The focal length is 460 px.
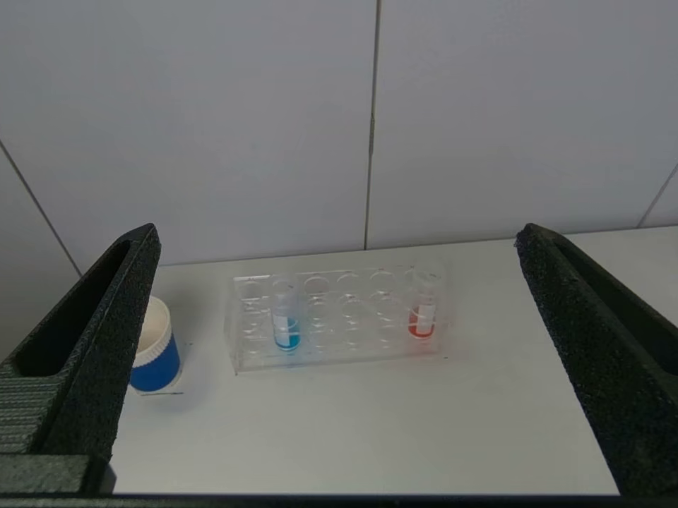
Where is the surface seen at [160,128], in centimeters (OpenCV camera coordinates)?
(-19.3, -13.6, 47.7)

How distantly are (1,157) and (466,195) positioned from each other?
0.56 m

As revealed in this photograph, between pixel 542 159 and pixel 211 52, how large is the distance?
40.7 cm

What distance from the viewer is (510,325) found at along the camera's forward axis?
1.874 feet

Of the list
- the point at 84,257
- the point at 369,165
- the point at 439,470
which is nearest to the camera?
the point at 439,470

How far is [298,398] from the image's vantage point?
50.0 cm

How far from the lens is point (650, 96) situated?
53.4 centimetres

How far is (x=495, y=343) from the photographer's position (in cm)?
55.2

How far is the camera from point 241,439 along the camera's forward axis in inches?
18.36

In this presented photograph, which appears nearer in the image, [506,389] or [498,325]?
[506,389]

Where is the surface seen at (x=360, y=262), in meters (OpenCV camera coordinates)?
(0.028, 0.012, 0.630)

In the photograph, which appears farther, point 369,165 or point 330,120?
point 369,165

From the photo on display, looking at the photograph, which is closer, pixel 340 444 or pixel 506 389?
pixel 340 444

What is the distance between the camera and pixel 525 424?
482 mm

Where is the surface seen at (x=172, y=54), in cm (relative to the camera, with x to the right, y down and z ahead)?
(-15.9, -19.1, 42.2)

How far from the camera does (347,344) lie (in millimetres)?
528

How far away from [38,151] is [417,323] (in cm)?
45.3

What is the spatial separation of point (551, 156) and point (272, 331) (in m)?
0.40

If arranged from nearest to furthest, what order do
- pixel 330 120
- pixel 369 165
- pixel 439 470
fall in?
pixel 439 470 < pixel 330 120 < pixel 369 165

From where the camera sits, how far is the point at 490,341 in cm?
55.4

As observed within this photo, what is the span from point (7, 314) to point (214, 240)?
1.247ft

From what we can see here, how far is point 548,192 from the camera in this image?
2.036 ft

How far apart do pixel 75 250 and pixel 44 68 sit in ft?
0.86
